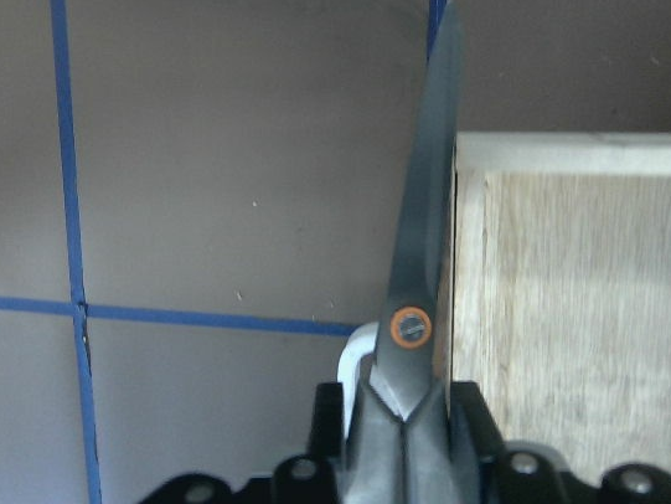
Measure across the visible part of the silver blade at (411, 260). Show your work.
Actual size ≈ 9.7 cm
Opposite edges: (397, 413), (433, 46)
Size in pixels = √((433 − 397)² + (413 − 46)²) = 369 px
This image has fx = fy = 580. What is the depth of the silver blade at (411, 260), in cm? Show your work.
Depth = focal length × actual size / size in pixels = 580 × 9.7 / 369 = 15.2 cm
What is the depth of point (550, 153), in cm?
18.9
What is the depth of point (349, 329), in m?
0.39
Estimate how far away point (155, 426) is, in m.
0.42
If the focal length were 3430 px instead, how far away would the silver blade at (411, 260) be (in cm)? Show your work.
Depth = focal length × actual size / size in pixels = 3430 × 9.7 / 369 = 90.2 cm
